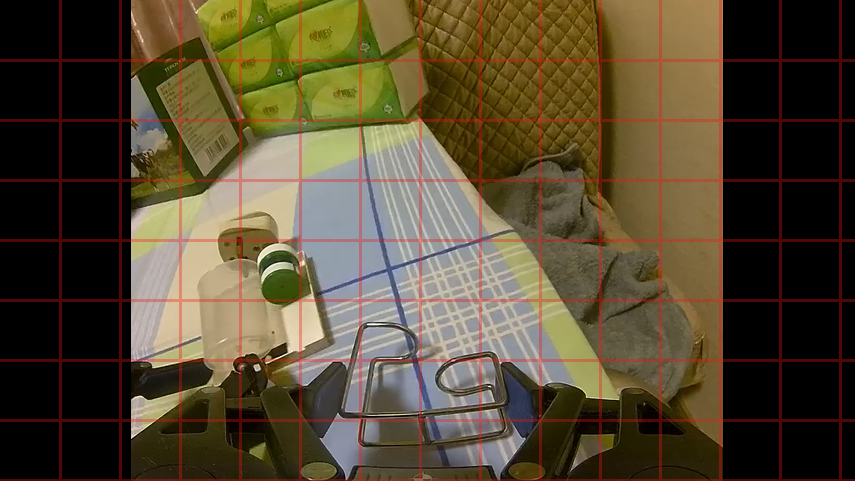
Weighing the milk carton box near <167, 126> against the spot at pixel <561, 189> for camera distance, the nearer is the milk carton box near <167, 126>.
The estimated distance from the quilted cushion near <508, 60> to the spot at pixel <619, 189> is 42.6 centimeters.
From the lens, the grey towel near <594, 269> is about 48.6 centimeters away.
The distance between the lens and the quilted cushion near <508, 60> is 55.6 centimeters.
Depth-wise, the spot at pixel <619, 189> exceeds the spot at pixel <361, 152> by 39.2 centimeters.
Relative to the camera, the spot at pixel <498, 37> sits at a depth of 53.1 centimeters.
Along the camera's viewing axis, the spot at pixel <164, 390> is 15.2 centimeters out.
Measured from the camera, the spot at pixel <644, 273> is 50.6 centimeters away.
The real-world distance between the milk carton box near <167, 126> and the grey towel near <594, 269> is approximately 61.9 centimeters.
